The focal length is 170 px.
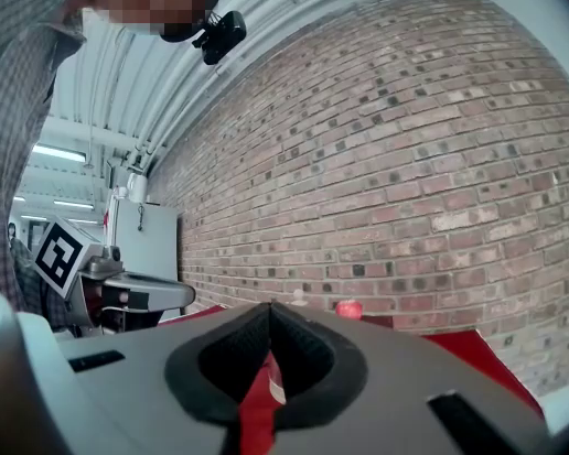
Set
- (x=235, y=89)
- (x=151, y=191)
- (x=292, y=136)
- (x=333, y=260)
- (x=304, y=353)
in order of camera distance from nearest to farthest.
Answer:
1. (x=304, y=353)
2. (x=333, y=260)
3. (x=292, y=136)
4. (x=235, y=89)
5. (x=151, y=191)

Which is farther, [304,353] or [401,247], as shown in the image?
[401,247]

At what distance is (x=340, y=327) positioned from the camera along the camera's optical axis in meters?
0.07

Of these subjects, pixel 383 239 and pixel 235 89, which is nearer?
pixel 383 239

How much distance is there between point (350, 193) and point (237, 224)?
0.59m

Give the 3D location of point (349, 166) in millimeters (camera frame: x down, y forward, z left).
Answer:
(-217, 567, -235)

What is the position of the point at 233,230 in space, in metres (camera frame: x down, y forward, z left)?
(0.019, 0.898, 0.284)

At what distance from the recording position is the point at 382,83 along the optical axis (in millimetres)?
482

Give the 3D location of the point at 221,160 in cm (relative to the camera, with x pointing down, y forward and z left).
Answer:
(-45.4, 102.3, 42.2)

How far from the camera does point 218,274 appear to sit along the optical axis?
950 millimetres

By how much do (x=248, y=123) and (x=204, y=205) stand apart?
0.63 metres

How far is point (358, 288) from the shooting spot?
0.53 m

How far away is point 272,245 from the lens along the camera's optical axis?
73.7 centimetres

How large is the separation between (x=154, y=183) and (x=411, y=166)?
2903mm

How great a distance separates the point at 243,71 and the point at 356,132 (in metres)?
1.17

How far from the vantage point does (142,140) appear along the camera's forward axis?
1418 mm

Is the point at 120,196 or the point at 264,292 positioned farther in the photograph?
the point at 120,196

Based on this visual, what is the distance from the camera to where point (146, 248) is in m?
0.98

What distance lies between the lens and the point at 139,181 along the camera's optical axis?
1008 mm

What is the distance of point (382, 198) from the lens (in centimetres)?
50.2

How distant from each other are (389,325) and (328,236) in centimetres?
34.7

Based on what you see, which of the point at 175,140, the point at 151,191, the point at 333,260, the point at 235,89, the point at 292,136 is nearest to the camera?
the point at 333,260

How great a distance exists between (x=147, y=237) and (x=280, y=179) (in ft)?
3.50
